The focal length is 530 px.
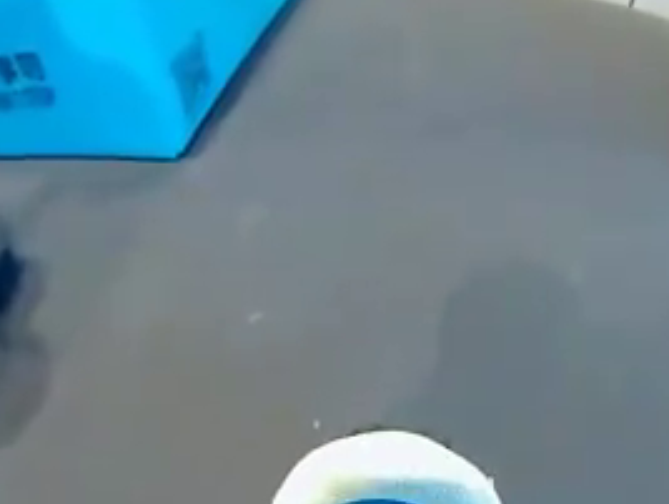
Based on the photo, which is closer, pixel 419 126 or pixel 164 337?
pixel 164 337

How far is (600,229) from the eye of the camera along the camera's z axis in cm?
26.9

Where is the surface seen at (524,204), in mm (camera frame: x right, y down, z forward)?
(106, -29, 282)

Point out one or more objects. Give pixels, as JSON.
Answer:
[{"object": "white heel collar", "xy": [384, 475]}]

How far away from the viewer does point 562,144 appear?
31.3cm

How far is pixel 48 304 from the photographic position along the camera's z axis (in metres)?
0.263

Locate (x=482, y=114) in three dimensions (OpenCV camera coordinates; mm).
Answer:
(95, -94, 332)

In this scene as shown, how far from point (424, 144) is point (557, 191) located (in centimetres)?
8.4

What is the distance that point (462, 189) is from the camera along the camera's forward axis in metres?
0.291

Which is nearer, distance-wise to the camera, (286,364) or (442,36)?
(286,364)

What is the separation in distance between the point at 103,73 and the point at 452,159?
211 mm

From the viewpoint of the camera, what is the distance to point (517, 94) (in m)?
0.347

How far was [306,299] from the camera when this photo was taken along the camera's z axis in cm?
25.1

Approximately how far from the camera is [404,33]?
1.315 ft

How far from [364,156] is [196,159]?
10.4cm

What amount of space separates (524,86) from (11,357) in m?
0.372

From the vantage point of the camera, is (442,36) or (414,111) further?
(442,36)

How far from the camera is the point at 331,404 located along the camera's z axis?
0.218 m
